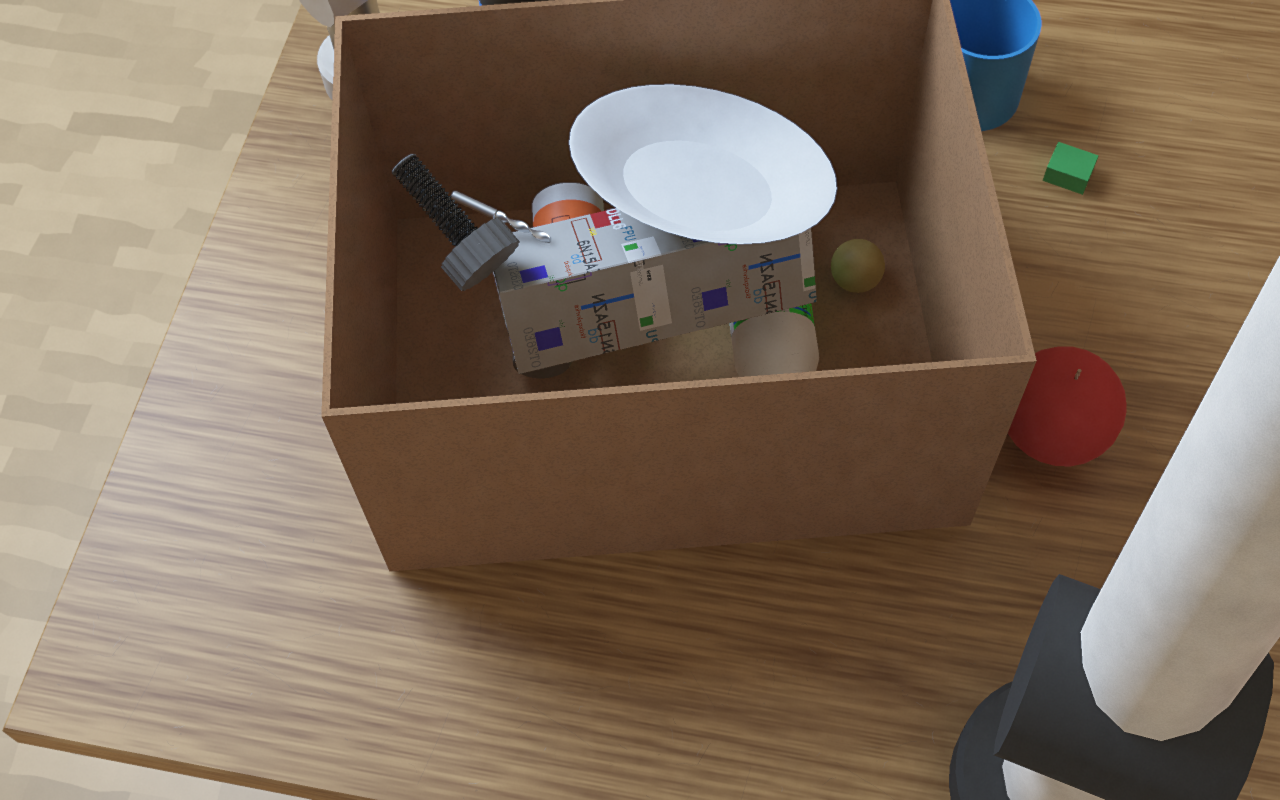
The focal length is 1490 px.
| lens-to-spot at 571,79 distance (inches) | 41 |
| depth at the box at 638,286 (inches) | 38 |
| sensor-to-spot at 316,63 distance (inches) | 49 |
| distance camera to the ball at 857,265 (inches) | 43 |
